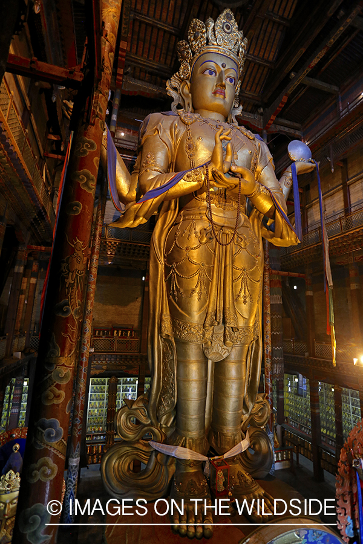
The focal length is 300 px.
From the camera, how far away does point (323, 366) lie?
9.27 m

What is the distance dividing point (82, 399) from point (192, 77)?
440 centimetres

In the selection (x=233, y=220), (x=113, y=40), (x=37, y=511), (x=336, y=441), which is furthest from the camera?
(x=336, y=441)

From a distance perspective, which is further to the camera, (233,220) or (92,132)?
(233,220)

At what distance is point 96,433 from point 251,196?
33.1 feet

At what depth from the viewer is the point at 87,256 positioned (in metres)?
1.94

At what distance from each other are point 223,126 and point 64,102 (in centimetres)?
173

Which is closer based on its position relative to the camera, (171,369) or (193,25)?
(171,369)

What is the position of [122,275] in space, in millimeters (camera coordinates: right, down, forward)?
(-2376, 134, 11883)

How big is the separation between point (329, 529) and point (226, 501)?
78 centimetres

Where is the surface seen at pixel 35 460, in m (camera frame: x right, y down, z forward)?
(-0.74, 0.96, 1.51)

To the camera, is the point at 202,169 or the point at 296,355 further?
the point at 296,355

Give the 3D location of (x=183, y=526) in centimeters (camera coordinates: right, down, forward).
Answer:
(2, 188, 218)

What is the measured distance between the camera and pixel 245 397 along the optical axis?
3.26 metres

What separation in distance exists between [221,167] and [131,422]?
263 cm

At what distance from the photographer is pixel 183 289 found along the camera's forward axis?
9.69 feet

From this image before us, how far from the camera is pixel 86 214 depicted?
192cm

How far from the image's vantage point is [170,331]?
9.86 ft

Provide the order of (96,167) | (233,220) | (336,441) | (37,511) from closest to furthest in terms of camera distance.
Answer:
1. (37,511)
2. (96,167)
3. (233,220)
4. (336,441)

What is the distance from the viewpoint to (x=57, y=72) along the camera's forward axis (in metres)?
2.12

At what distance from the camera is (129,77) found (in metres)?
6.40

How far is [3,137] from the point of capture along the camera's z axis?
15.3 ft

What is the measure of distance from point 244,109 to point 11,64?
5.63 m
